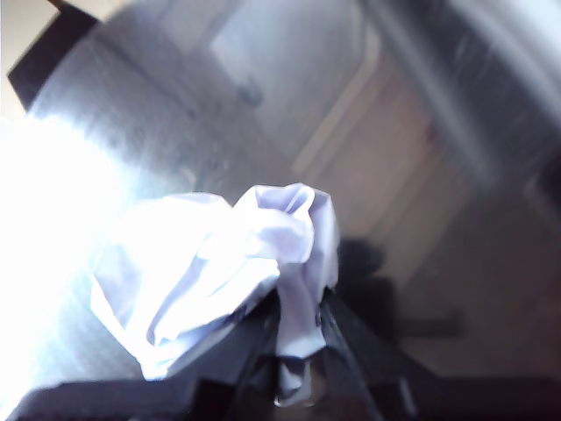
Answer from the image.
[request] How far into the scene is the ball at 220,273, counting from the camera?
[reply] 4 inches
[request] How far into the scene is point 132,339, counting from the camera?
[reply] 4 inches
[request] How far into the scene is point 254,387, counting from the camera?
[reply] 4 inches
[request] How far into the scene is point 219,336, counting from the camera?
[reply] 4 inches
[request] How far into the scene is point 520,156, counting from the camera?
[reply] 6 inches
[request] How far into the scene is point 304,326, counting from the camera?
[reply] 4 inches
